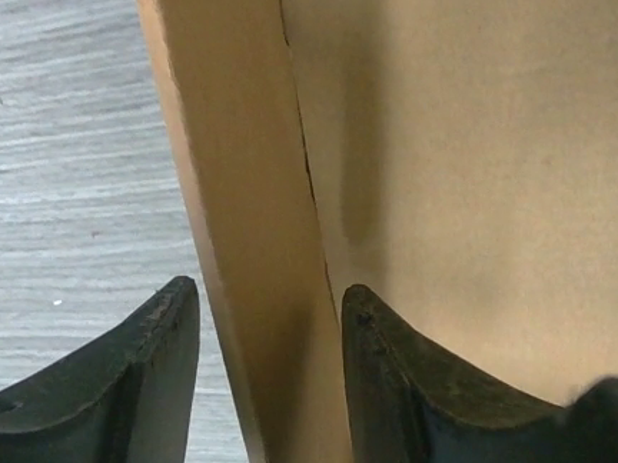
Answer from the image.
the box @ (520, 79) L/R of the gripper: right
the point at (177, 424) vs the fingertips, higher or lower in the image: lower
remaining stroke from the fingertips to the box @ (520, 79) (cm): 3
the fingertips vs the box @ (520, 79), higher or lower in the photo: lower
